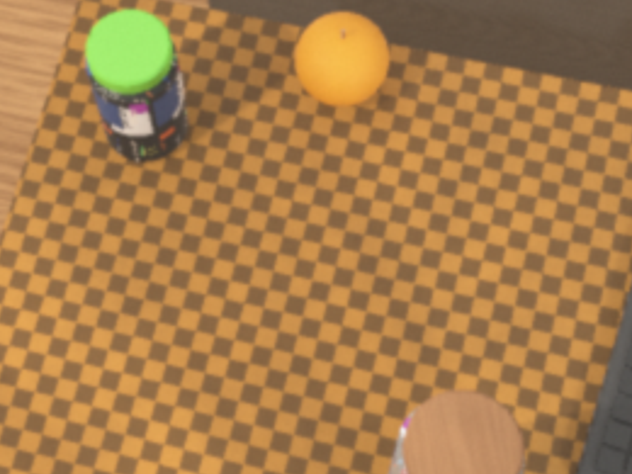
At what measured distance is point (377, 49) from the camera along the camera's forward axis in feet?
3.379

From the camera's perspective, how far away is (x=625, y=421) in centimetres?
96.8

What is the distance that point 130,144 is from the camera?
102.2 cm

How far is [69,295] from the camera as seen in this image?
1.014 metres

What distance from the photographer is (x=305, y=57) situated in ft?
3.382

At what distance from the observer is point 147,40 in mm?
953

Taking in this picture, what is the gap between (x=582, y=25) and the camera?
1.573m
